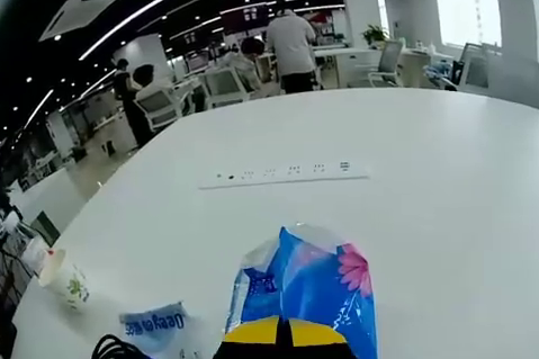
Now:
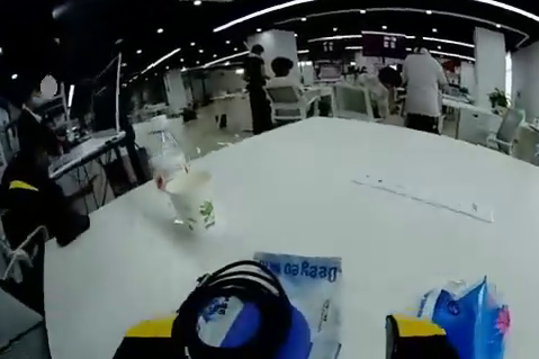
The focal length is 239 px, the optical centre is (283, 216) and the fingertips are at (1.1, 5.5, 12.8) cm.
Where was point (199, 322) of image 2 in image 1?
out of view
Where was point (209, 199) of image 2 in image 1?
[73, 276]
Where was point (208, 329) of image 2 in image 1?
out of view
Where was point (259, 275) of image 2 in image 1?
[115, 347]
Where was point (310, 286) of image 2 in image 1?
[167, 337]
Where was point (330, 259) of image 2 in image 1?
[172, 306]
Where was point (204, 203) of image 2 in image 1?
[69, 283]
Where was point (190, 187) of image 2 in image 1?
[55, 272]
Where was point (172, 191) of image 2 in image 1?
[43, 284]
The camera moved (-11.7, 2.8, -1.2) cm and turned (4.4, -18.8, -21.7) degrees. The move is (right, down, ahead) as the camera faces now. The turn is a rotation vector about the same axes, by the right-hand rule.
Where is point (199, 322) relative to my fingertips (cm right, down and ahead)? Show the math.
Match in image 1: out of view, so can't triangulate
Depth ≈ 20.9 cm
Right of the camera ≈ -8.4 cm
Down from the camera ≈ 10.5 cm
Offset = (right, down, depth) - fingertips = (-8.4, 10.5, 20.9) - (1.1, 5.5, 12.8) = (-9.5, 5.0, 8.1) cm
Between the fingers? no
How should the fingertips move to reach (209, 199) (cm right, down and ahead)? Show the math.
Match in image 1: (73, 276)
Lens distortion: too large to triangulate
Depth ≈ 31.7 cm
Right of the camera ≈ -10.2 cm
Down from the camera ≈ -2.4 cm
Offset = (right, down, depth) - fingertips = (-10.2, -2.4, 31.7) - (1.1, 5.5, 12.8) = (-11.3, -7.9, 18.9) cm
Between the fingers? no
